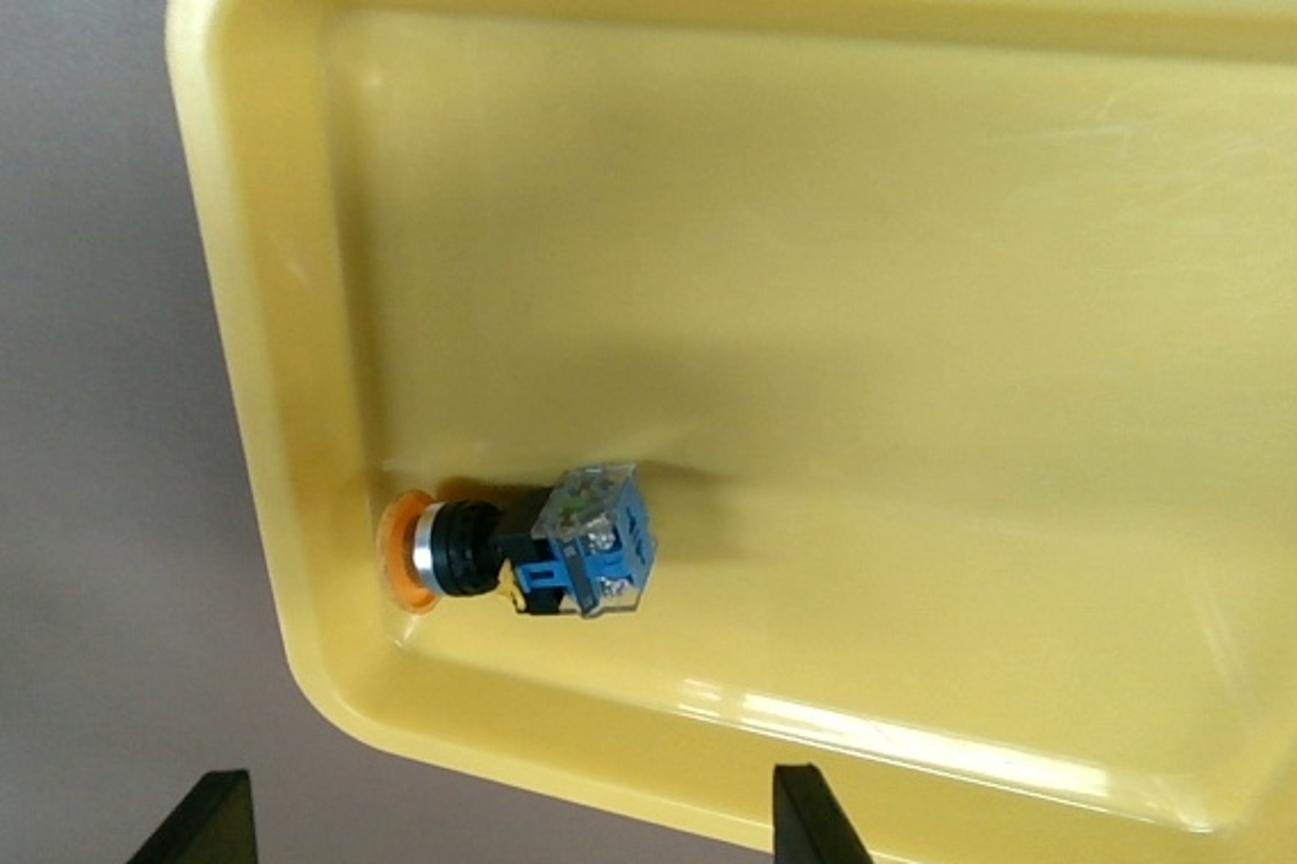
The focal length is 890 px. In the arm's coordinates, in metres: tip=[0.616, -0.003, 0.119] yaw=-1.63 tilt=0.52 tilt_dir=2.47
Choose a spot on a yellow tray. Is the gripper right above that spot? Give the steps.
Yellow tray: pixel (878, 229)
Going straight down, the gripper lands at: (656, 467)
Gap right in the image ≈ 0.052 m
Gap up in the image ≈ 0.075 m
Image right, in the arm's axes = (cos(yaw), sin(yaw)) = (cos(-1.63), sin(-1.63)) = (-0.059, -0.998)
Image up, in the arm's axes = (-sin(yaw), cos(yaw)) = (0.998, -0.059)
Move = gap right × image right + gap up × image up = 0.052 × (-0.059, -0.998) + 0.075 × (0.998, -0.059) = (0.072, -0.056) m
New position = tip + move = (0.616, -0.003) + (0.072, -0.056) = (0.688, -0.059) m
Length of the move = √(0.072² + (-0.056)²) = 0.091 m
Lined up (within 0.02 m)? 0.091 ≥ 0.02, so no
